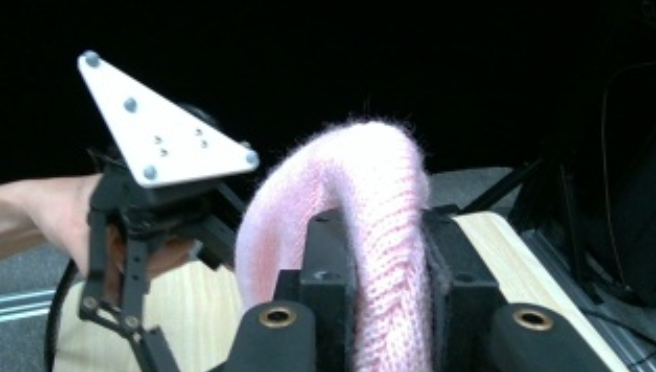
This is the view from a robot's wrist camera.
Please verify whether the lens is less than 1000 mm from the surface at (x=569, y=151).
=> No
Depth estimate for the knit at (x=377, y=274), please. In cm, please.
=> About 8 cm
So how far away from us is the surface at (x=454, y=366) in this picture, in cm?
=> About 8 cm
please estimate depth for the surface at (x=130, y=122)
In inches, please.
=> About 9 in
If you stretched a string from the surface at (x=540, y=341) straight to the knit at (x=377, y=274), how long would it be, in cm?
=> About 3 cm
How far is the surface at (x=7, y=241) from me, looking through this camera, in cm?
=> About 31 cm
